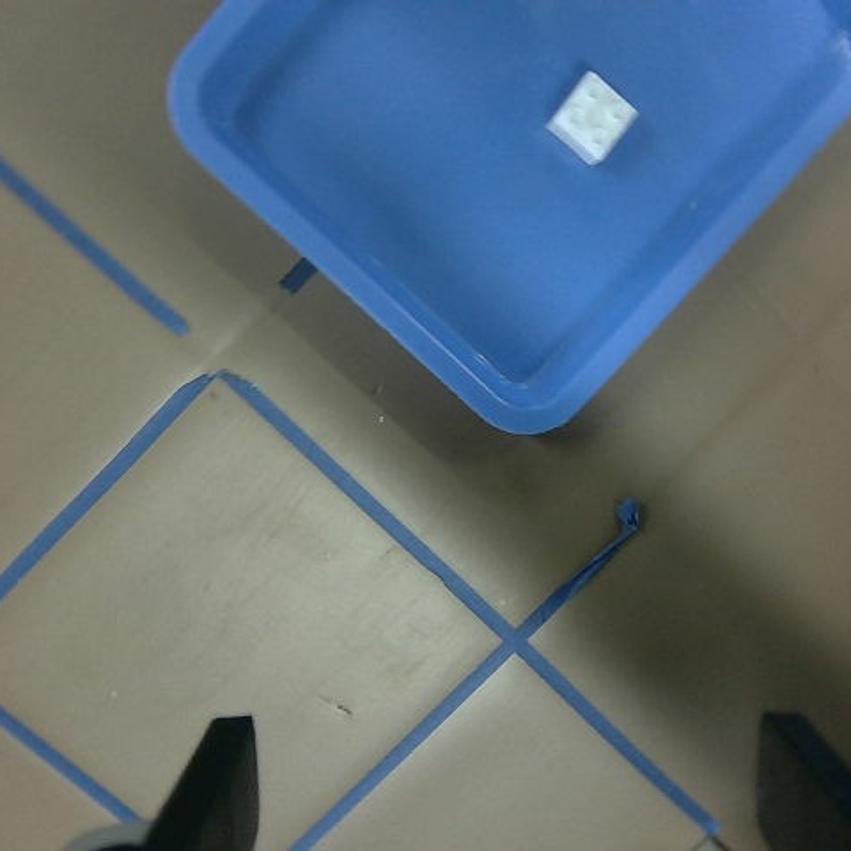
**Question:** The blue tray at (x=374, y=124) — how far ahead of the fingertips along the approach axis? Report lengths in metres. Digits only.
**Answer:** 0.302

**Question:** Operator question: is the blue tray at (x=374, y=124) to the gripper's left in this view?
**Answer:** Yep.

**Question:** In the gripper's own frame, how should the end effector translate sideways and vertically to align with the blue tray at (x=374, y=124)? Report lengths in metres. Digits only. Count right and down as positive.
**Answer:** (-0.054, -0.187)

